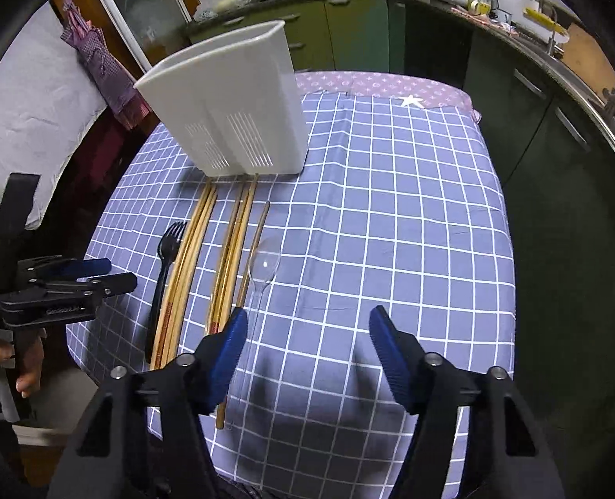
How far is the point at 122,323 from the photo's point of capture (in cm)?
22.6

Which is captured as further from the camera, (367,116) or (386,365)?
(367,116)

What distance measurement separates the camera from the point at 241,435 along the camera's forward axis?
0.527 feet

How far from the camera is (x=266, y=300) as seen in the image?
0.21 meters

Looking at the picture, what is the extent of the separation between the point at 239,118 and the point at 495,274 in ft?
0.92

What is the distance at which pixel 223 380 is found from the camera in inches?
2.99

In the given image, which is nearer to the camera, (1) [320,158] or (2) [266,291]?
(2) [266,291]

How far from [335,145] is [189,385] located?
0.28 metres

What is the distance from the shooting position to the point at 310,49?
122.3cm

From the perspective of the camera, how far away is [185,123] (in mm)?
196

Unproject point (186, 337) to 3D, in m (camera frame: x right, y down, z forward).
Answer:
(-0.120, 0.087, 0.207)

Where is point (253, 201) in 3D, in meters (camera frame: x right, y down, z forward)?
(-0.058, -0.053, 0.257)

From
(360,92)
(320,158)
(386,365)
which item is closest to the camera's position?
(386,365)

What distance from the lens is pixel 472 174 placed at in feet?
0.74

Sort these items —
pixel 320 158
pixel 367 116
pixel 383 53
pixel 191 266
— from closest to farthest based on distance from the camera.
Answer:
1. pixel 191 266
2. pixel 320 158
3. pixel 367 116
4. pixel 383 53

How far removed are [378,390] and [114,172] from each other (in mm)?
1604

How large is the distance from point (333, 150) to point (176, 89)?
0.18m

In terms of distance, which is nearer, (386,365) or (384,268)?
(386,365)

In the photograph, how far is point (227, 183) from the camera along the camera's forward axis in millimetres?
276

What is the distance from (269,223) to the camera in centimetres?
24.2

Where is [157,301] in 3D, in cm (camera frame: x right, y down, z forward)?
(-16.7, 5.8, 22.8)

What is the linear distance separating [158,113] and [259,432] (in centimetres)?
31.5

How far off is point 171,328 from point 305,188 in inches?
8.01
